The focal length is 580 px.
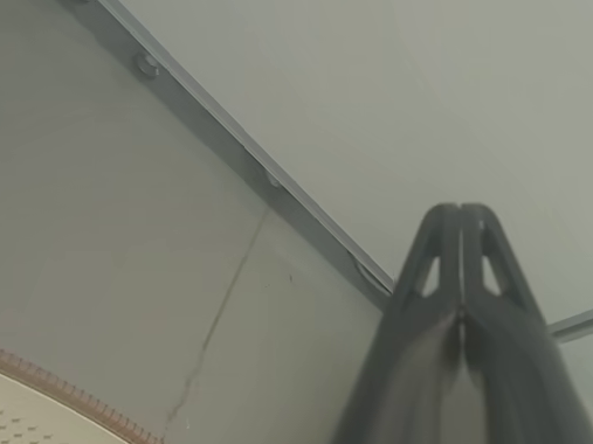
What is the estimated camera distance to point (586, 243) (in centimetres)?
78.5

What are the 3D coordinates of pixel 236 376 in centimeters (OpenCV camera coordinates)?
(-6.1, 17.2, 71.2)

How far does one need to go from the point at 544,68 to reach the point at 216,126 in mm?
449

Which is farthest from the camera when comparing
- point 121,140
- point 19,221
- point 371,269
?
point 371,269

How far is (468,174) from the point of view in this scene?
0.745 meters

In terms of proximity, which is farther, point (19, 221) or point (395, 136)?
point (395, 136)

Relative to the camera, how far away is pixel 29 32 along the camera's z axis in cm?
67.3

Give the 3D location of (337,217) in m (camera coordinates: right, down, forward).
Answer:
(0.059, -0.005, 0.868)

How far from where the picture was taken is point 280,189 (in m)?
0.879

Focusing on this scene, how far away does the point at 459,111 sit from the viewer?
0.674m

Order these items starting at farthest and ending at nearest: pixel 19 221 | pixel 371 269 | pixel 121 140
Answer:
1. pixel 371 269
2. pixel 121 140
3. pixel 19 221

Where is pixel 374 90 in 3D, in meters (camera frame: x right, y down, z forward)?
(0.090, -0.158, 0.684)

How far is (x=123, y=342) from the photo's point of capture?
0.631 metres

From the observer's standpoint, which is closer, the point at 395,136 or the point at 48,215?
the point at 48,215

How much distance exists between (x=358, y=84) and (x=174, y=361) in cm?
35.8

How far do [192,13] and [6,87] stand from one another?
193 mm

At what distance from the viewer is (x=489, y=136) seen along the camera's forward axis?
68.8cm

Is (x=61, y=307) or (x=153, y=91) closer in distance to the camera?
(x=61, y=307)

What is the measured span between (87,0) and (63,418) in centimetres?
51.1

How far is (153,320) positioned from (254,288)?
0.148 m

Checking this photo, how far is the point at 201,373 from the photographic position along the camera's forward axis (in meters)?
0.680

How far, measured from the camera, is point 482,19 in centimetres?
57.6

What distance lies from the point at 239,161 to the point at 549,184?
42.7 cm
